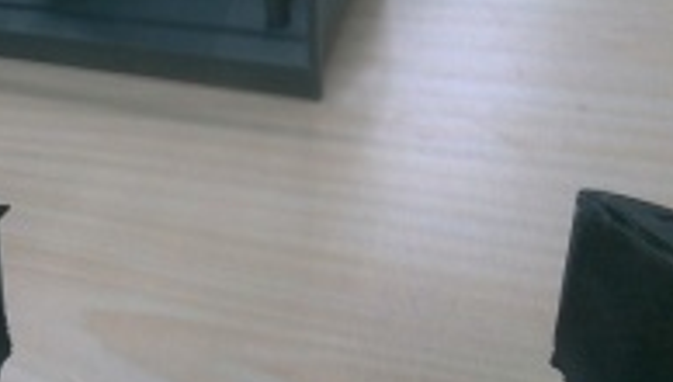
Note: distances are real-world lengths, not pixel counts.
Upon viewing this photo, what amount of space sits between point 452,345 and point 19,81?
194mm

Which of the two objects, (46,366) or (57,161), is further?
(57,161)

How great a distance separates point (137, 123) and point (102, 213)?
45 mm

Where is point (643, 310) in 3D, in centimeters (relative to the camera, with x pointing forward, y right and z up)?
(8.8, 3.2, -1.3)

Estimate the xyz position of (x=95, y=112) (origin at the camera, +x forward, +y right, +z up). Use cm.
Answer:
(26.5, -8.8, 2.9)

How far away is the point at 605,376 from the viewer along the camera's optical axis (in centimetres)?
9.5

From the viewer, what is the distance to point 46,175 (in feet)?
0.789

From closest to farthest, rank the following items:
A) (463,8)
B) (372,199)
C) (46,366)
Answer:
1. (46,366)
2. (372,199)
3. (463,8)

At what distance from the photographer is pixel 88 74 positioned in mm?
282

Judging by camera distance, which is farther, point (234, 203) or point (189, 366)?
point (234, 203)

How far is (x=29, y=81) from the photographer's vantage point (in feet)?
0.923

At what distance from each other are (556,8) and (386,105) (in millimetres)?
87

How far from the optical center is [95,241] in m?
0.219

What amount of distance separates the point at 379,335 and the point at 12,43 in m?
0.194

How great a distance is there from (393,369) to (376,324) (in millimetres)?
14

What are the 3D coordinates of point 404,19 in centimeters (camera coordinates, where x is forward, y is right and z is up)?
(29.9, 2.5, 6.7)

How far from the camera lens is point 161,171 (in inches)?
9.49

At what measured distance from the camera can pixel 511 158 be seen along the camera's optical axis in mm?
242

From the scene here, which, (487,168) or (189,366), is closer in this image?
(189,366)

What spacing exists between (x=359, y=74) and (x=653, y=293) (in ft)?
0.645

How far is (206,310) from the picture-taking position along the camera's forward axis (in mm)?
200

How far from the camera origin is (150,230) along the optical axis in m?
0.221

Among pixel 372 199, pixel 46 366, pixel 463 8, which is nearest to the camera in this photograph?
pixel 46 366
